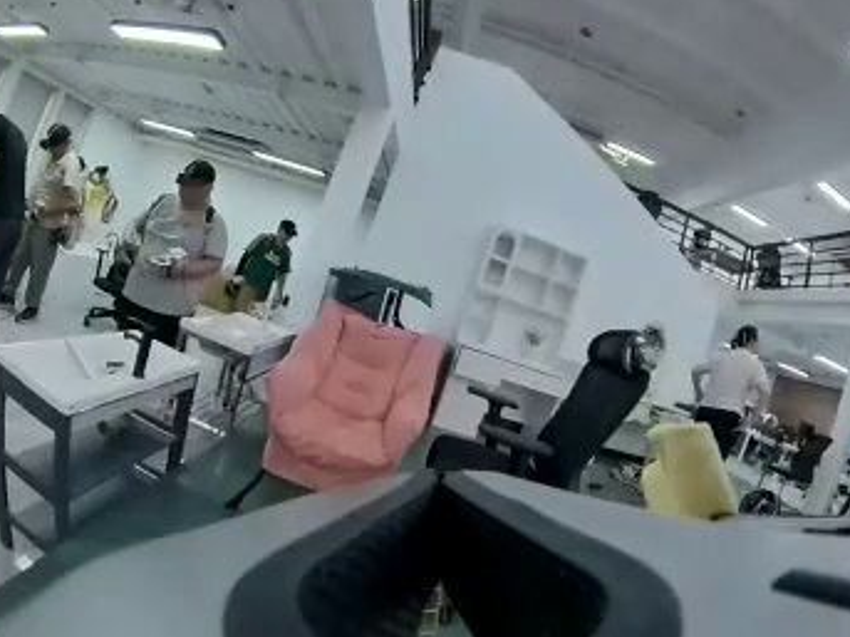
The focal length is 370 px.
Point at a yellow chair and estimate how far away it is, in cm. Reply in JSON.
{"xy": [690, 474], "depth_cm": 19.3}
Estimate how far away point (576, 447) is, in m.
1.218
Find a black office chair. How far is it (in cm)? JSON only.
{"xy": [581, 407], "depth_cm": 138.7}
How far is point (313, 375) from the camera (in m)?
1.565
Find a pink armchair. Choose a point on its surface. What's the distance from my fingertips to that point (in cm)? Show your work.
Where the fingertips would meet: pixel (464, 464), depth ≈ 11.0 cm
Pink armchair: pixel (348, 392), depth ≈ 166.2 cm
Forward = object depth - fingertip depth = 166.2 - 11.0 = 155.2 cm
Right of the fingertips ≈ -42.8 cm
Down from the fingertips ≈ 40.9 cm
Total distance = √(forward² + right² + down²) = √(155.2² + (-42.8)² + 40.9²) = 166.1 cm
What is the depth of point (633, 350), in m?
1.264
